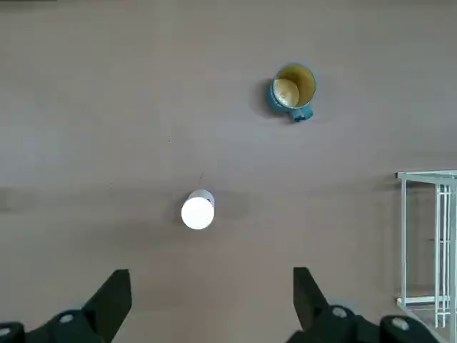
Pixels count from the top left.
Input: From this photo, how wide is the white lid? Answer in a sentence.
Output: The width across the white lid works out to 5.7 cm.
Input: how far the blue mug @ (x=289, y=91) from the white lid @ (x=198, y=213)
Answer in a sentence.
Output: The straight-line distance between the blue mug and the white lid is 31.6 cm.
